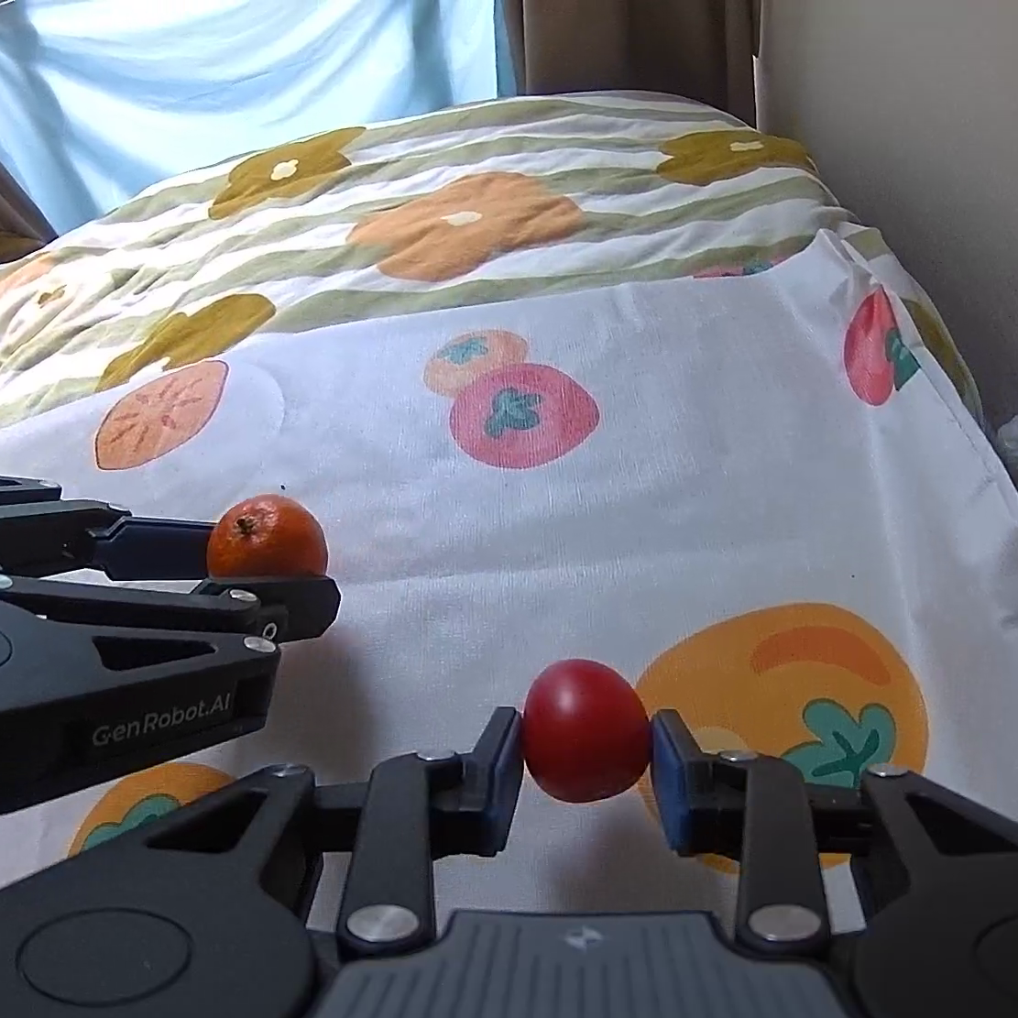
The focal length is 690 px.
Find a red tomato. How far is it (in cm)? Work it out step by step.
Pixel: (584, 734)
Opposite edges: (586, 660), (586, 801)
Apparent span = 801 − 660 = 141 px
Actual span ≈ 2.9 cm
Depth = focal length × actual span ÷ apparent span = 690 × 2.9 ÷ 141 = 14.2 cm
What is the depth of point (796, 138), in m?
1.04
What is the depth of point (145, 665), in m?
0.10
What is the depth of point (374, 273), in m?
0.67
